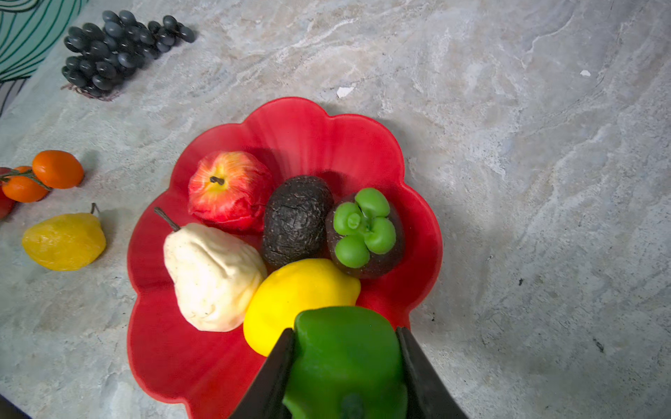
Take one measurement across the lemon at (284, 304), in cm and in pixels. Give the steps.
Real size ≈ 7.4 cm
Opposite edges: (243, 329), (341, 272)
Apparent size = √((341 − 243)² + (329 − 272)²) = 113 px
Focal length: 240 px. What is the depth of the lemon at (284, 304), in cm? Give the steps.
Depth = focal length × real size ÷ apparent size = 240 × 7.4 ÷ 113 = 15.7 cm
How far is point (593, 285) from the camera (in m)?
0.183
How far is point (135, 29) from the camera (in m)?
0.331
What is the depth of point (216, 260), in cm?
16.7
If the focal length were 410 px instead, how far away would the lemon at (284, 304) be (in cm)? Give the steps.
Depth = focal length × real size ÷ apparent size = 410 × 7.4 ÷ 113 = 26.8 cm
